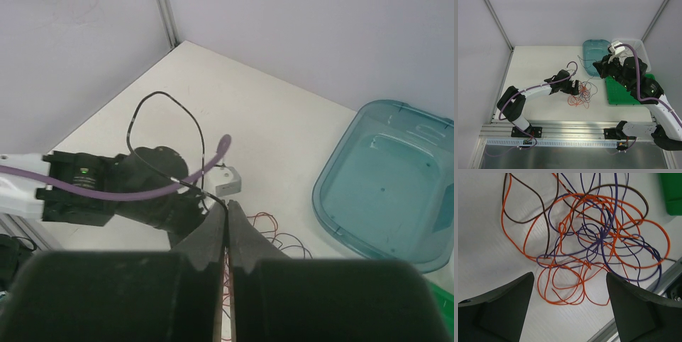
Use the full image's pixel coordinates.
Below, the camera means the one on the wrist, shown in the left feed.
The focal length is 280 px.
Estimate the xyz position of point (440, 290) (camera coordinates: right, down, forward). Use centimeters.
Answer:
(35.2, 19.1, 45.2)

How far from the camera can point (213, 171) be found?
0.41 meters

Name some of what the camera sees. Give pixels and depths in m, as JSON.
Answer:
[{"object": "teal tray", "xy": [341, 179], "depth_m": 0.632}]

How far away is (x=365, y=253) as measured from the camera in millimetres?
479

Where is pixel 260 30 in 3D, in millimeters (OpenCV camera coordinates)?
(86, -383, 733)

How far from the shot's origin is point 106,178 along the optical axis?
0.34 metres

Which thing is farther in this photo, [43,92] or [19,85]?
[43,92]

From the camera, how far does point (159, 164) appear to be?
1.067ft

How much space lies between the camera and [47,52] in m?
0.69

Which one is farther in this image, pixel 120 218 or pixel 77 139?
pixel 77 139

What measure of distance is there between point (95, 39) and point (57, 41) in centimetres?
10.4

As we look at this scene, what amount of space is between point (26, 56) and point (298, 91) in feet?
2.28

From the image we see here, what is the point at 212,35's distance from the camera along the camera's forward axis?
33.70 inches

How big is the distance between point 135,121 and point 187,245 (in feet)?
2.48

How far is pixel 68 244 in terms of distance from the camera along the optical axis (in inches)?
23.76

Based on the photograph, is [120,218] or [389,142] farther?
[389,142]

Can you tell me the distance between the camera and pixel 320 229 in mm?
579

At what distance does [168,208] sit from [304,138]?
44.1cm
